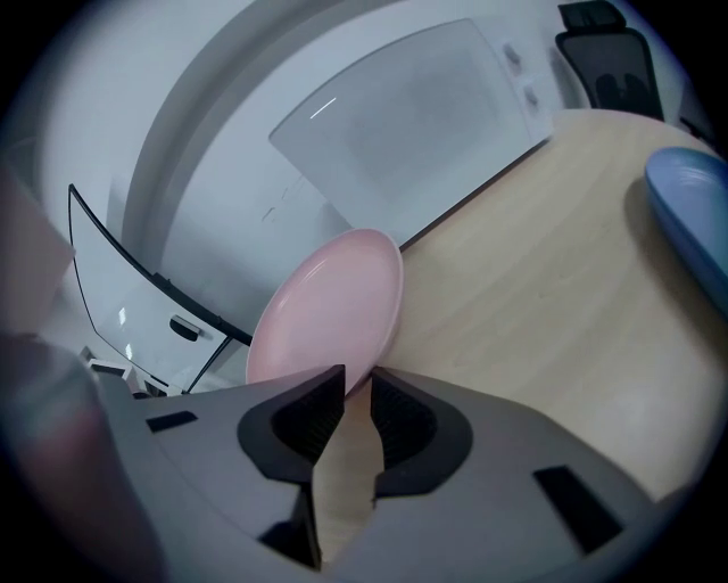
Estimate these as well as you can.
The distance between the lens and point column 232, row 274 is 27 inches.
Looking through the camera, point column 391, row 213 is about 9 inches away.
The z-distance from the camera to point column 433, row 249 is 9 inches.
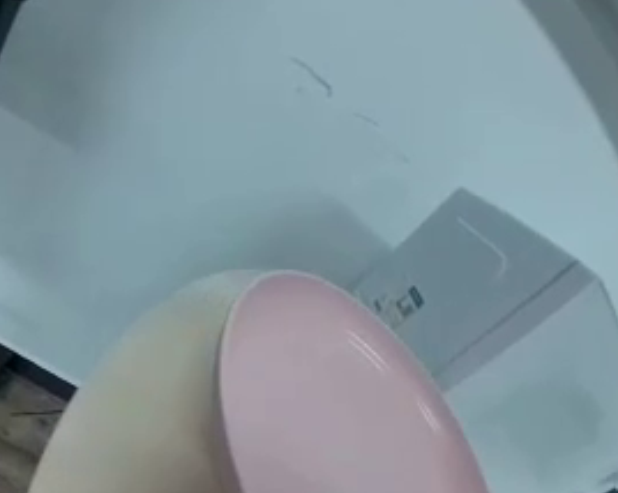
The distance between the lens and point column 114, row 293 is 26 inches.
Looking through the camera, point column 49, row 199 is about 23 inches away.
The z-distance from the camera to point column 436, row 365 is 12 inches.
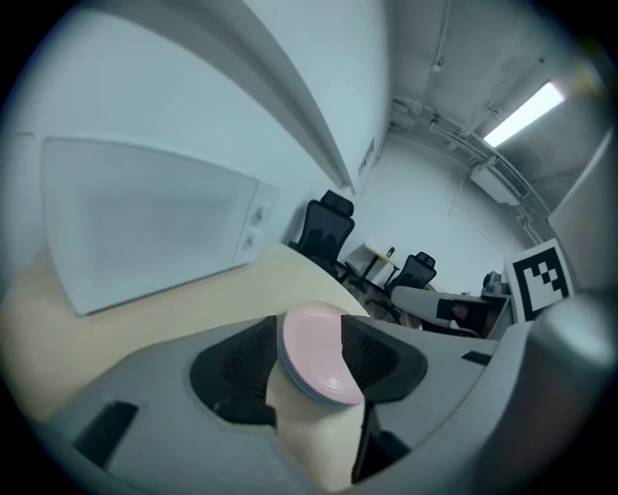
The distance between the lens and point column 300, row 247 is 52 inches.
Looking through the camera, point column 228, row 216 is about 11 inches away.
The z-distance from the camera to point column 339, row 185 is 79 inches.
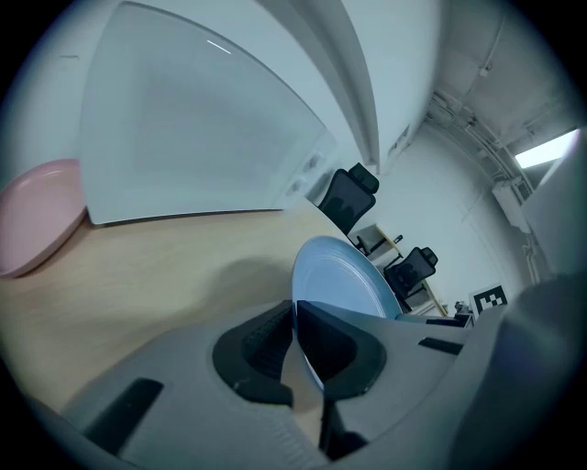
The distance between the lens and point column 306, row 211 is 22 inches.
Looking through the camera, point column 187, row 214 is about 8 inches away.
The z-distance from the camera to point column 296, row 224 is 17 inches.
